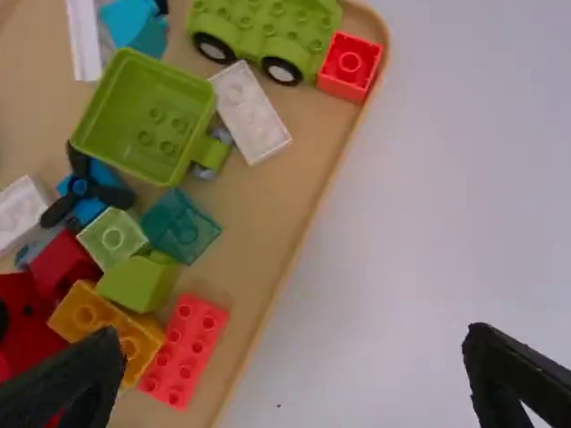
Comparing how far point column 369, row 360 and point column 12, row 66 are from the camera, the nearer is point column 369, row 360.
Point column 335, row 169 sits 9.0 inches from the camera.
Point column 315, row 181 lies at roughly 9.1 inches from the camera.
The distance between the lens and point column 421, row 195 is 9.1 inches.
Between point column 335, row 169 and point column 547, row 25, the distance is 7.1 inches.
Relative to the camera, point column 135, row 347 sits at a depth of 8.2 inches.
